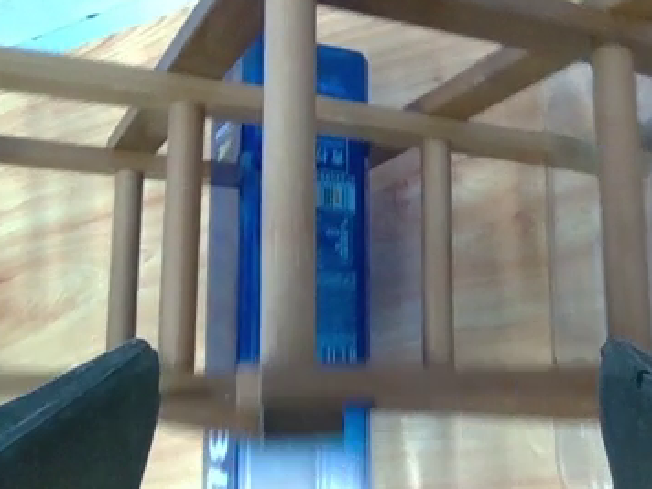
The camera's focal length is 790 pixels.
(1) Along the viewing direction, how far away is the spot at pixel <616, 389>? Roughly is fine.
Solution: around 0.13 meters
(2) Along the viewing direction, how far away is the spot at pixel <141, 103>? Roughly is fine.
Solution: around 0.29 meters
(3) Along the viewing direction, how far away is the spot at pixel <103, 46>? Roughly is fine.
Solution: around 0.52 meters
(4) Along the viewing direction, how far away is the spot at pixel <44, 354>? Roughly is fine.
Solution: around 0.50 meters
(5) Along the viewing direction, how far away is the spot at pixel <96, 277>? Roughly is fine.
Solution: around 0.49 meters
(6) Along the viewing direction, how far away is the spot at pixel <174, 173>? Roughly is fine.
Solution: around 0.27 meters
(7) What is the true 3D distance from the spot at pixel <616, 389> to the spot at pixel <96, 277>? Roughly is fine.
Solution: around 0.41 meters
